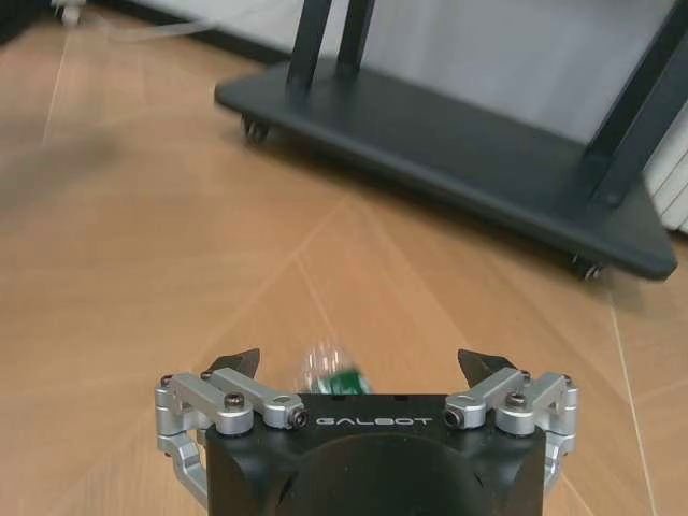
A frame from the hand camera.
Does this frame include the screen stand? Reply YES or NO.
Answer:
YES
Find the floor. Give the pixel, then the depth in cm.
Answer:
(x=160, y=269), 45.2 cm
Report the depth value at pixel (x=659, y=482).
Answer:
37.9 cm
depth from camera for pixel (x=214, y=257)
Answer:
48.5 cm
